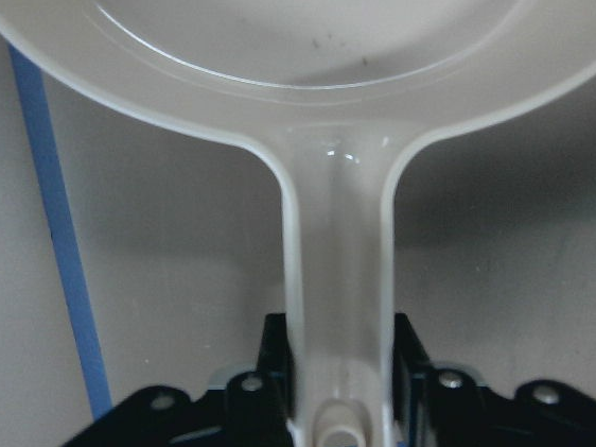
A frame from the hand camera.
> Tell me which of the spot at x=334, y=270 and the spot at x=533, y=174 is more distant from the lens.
spot at x=533, y=174
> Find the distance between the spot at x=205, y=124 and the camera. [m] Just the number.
0.146
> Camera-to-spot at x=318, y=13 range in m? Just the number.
0.186
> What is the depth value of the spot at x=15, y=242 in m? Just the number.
0.205
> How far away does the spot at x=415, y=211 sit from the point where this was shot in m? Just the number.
0.206
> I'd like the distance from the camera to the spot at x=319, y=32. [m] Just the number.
0.189
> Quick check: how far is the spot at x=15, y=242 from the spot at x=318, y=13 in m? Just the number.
0.153
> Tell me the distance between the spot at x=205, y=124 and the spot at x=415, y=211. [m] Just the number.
0.100
